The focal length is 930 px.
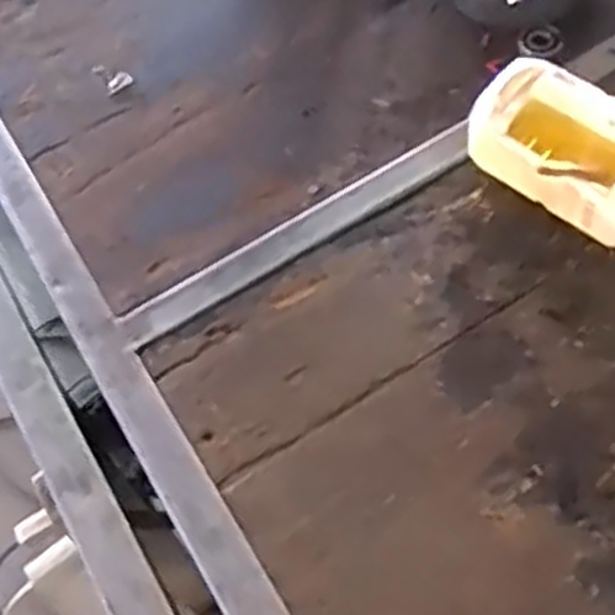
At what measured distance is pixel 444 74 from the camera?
825 millimetres

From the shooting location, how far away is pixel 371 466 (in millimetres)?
660

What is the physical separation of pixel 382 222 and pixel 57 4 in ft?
1.388

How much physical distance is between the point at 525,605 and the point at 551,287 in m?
0.237

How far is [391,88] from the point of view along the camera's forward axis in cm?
82.0

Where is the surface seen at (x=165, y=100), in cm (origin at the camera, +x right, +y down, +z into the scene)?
(-12.9, -18.8, 84.0)

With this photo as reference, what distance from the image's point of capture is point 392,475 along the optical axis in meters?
0.655

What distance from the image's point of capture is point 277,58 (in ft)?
2.802

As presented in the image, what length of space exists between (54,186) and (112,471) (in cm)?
24.4

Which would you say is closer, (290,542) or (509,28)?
(290,542)

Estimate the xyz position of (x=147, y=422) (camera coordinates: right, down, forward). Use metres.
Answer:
(-0.116, 0.083, 0.696)

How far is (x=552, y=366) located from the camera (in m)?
0.681

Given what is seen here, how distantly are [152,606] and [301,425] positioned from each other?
155mm

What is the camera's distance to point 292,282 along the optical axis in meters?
0.738

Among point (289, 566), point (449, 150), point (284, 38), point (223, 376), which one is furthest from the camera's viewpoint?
point (284, 38)

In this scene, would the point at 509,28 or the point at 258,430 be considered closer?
the point at 258,430

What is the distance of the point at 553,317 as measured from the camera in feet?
2.299

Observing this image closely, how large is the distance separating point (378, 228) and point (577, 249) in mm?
158

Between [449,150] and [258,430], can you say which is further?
[449,150]

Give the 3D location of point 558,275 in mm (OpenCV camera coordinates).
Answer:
(196, -25, 717)

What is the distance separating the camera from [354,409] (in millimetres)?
685

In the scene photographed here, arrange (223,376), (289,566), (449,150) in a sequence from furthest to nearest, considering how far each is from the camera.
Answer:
1. (449,150)
2. (223,376)
3. (289,566)

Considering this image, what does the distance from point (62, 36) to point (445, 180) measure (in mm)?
412
